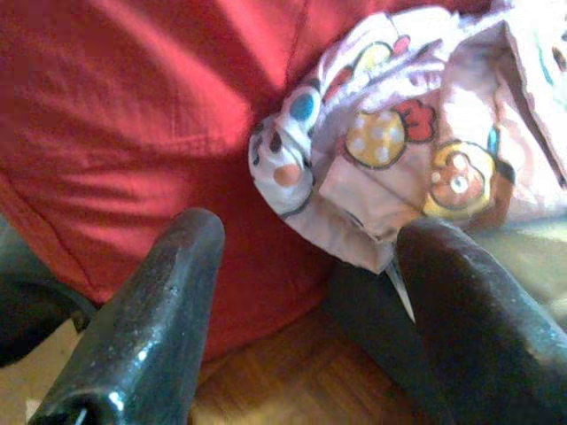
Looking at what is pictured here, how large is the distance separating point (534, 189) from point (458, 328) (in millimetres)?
294

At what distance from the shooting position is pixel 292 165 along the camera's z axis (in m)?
0.361

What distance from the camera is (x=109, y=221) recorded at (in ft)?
1.128

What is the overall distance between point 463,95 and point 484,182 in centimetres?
8.7

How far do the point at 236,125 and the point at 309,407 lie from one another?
1.589 ft

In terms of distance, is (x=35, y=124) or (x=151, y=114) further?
(x=151, y=114)

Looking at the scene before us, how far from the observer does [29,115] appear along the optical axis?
0.232 m

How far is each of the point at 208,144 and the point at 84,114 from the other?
0.374 feet

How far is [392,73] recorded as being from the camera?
0.371 meters

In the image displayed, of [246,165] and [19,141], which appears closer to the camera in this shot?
[19,141]

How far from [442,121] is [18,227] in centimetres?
40.8

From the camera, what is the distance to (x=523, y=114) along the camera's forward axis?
31.0cm

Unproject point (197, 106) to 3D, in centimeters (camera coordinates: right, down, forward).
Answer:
(-7.1, -8.8, 29.7)

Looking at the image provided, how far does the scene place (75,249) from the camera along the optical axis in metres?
0.360

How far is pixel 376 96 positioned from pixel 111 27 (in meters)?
0.248

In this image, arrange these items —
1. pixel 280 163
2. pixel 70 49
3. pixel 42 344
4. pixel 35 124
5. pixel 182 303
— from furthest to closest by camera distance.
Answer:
1. pixel 42 344
2. pixel 280 163
3. pixel 35 124
4. pixel 70 49
5. pixel 182 303

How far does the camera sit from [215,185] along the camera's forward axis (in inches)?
15.15

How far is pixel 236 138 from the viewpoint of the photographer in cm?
36.1

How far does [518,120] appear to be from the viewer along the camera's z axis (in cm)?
30.4

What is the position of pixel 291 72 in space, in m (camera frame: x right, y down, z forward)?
(0.010, -0.144, 0.364)

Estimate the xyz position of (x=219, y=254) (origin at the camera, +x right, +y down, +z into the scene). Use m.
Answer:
(-0.017, 0.011, 0.095)

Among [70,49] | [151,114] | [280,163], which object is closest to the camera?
[70,49]

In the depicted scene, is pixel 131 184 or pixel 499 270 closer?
pixel 499 270
